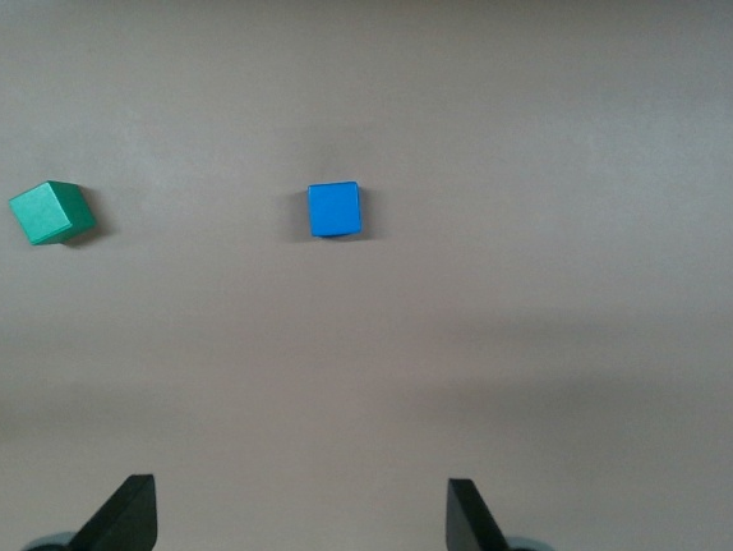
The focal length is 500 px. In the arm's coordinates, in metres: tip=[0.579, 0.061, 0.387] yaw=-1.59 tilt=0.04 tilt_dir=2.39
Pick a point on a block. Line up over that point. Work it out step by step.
Block: at (52, 214)
Going straight down, the gripper lands at: (334, 312)
Gap right in the picture ~ -0.274 m
Gap up in the picture ~ 0.109 m
Picture right, in the arm's axes = (cos(yaw), sin(yaw)) = (cos(-1.59), sin(-1.59)) = (-0.019, -1.000)
Picture up, in the arm's axes = (-sin(yaw), cos(yaw)) = (1.000, -0.019)
Move = gap right * picture right + gap up * picture up = -0.274 * (-0.019, -1.000) + 0.109 * (1.000, -0.019) = (0.114, 0.272) m
Goal = tip + move = (0.579, 0.061) + (0.114, 0.272) = (0.693, 0.333) m
Length of the move = sqrt(0.114**2 + 0.272**2) = 0.295 m
Lined up before moving (within 0.02 m)? 0.295 >= 0.02, so no
